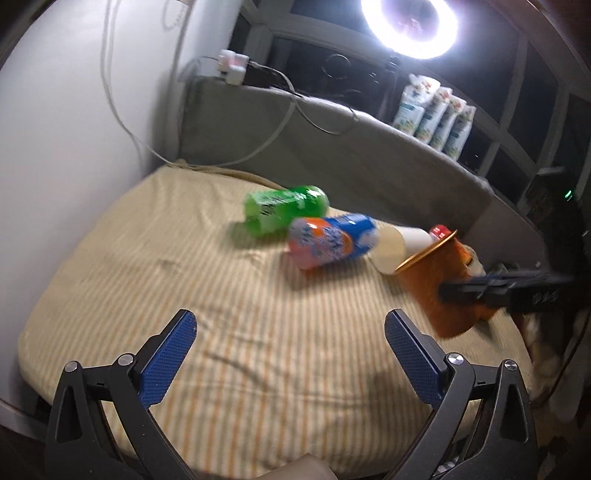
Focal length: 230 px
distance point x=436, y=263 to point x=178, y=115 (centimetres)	53.6
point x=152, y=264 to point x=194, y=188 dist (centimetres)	18.8
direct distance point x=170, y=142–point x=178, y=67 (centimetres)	18.7
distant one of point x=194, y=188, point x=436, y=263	point x=194, y=188
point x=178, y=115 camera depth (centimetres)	40.0
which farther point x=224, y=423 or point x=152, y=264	point x=152, y=264
